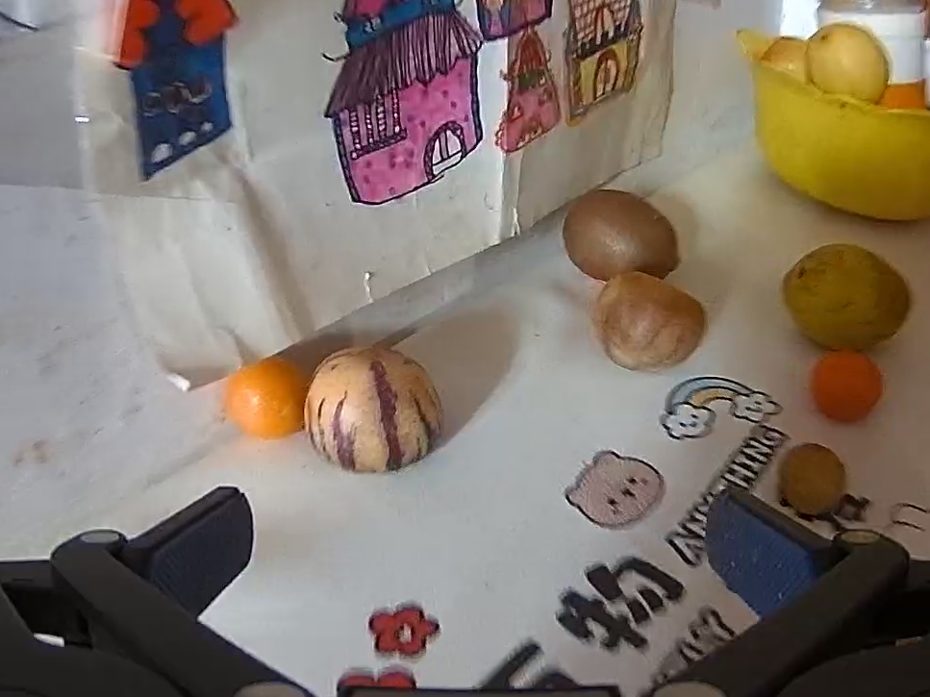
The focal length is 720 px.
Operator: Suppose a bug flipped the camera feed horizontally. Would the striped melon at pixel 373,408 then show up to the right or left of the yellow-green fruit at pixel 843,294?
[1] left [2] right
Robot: 2
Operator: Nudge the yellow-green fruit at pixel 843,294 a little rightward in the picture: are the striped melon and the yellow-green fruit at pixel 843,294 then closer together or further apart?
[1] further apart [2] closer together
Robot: 1
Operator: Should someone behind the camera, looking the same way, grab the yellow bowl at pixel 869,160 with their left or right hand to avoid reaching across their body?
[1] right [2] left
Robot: 1
